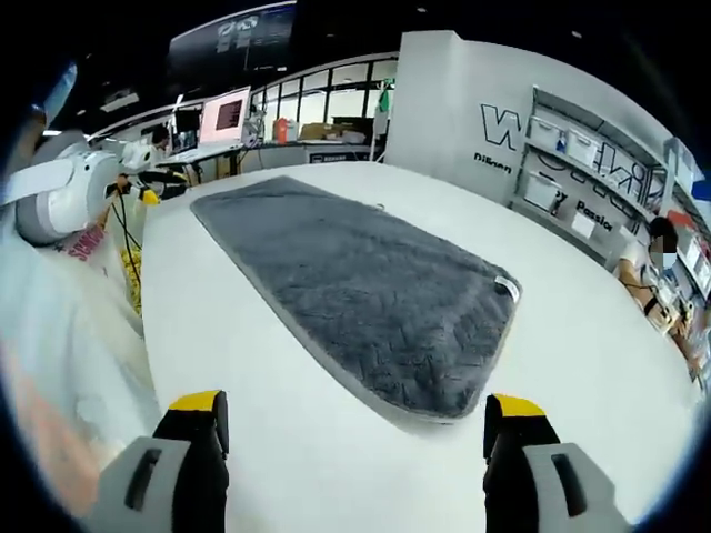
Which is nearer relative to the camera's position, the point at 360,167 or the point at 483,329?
the point at 483,329

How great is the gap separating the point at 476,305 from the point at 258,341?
251 millimetres

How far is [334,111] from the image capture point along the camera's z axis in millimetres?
3507

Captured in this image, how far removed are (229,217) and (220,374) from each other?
358 mm

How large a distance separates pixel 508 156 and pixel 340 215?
2357mm

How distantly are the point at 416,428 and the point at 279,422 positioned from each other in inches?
4.06

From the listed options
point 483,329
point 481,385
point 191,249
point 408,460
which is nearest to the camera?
point 408,460

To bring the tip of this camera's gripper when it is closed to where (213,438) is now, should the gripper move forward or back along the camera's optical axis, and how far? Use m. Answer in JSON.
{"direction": "back", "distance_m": 0.067}

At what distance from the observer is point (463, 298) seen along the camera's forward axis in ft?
0.901

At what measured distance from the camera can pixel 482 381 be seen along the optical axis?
0.589ft

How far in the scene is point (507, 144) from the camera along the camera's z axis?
1.696 metres

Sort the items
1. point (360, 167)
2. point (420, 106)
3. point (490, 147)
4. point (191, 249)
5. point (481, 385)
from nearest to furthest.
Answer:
point (481, 385), point (191, 249), point (360, 167), point (490, 147), point (420, 106)

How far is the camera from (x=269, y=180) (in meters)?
0.653

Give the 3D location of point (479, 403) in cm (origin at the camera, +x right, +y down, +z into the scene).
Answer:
(10.8, 10.5, 16.8)

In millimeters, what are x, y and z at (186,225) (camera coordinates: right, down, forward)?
(-371, -129, 397)

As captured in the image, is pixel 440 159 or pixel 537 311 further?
pixel 440 159

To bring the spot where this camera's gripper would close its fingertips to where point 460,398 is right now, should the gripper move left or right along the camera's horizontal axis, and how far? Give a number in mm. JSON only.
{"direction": "right", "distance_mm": 74}

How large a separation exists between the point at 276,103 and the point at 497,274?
6480 mm

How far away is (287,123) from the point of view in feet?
6.690

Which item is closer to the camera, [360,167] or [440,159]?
[360,167]

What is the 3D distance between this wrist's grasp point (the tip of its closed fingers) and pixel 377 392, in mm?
52

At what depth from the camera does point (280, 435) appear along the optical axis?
0.450 ft

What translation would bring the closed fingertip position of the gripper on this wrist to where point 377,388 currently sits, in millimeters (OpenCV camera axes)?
(5, 26, 46)

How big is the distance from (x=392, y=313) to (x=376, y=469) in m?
0.154

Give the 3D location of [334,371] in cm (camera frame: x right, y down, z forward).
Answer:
(-1.9, 7.3, 18.8)

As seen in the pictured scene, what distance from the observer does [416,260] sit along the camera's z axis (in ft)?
1.094

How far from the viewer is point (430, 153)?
2.295 metres
